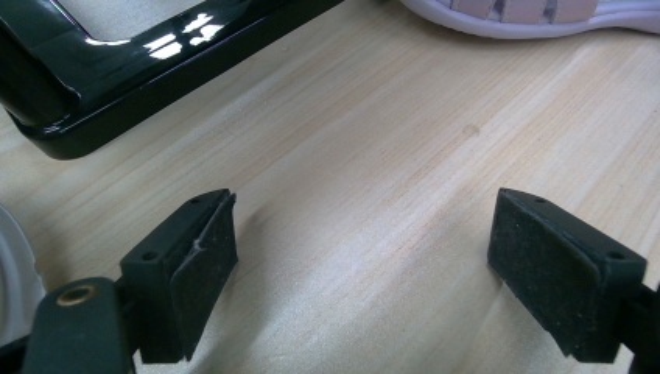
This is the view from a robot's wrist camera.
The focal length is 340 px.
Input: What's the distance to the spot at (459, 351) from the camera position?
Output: 9.1 centimeters.
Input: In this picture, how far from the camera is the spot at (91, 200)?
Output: Close to 11.2 centimeters.
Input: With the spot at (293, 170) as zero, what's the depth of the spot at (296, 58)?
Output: Something like 2.6 centimeters.
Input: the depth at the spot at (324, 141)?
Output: I'd estimate 12.4 centimeters.
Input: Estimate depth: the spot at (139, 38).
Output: Maybe 13.2 centimeters.
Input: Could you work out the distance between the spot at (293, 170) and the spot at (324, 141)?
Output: It comes to 1.6 centimeters.
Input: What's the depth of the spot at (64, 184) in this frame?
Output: Around 11.4 centimeters.
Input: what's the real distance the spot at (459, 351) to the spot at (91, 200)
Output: I get 12.3 centimeters.
